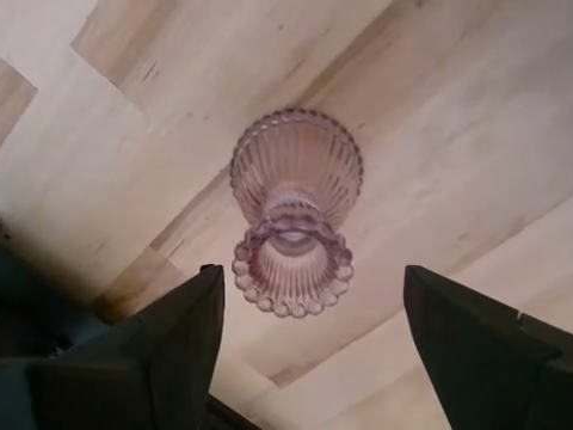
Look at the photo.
larger camera distance point (55, 314) or point (340, 394): point (340, 394)
point (125, 100) depth estimate (cm): 19
estimated 3D distance, point (174, 127) to point (340, 394) (cm): 21
